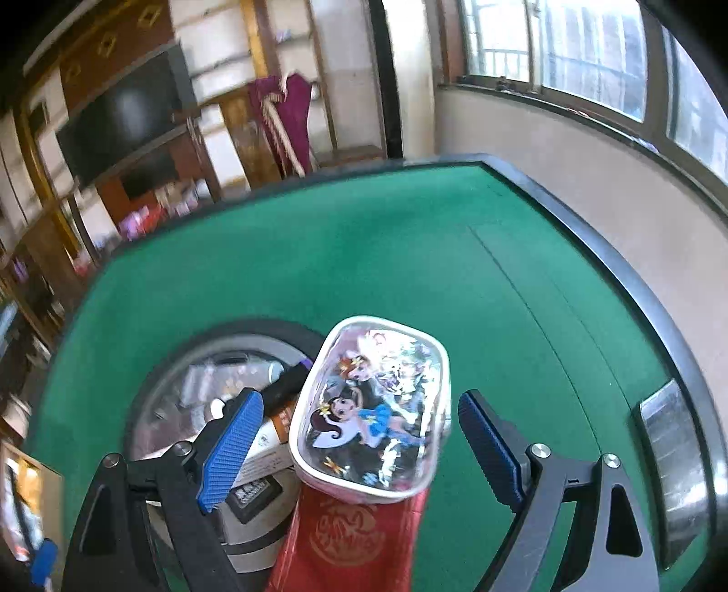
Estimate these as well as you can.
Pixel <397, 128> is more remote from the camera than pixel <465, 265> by 113.2 cm.
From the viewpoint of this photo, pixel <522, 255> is 25.7 cm away.
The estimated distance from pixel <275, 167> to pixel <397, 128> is 92.3 cm.
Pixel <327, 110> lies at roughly 150.9 cm from the camera.
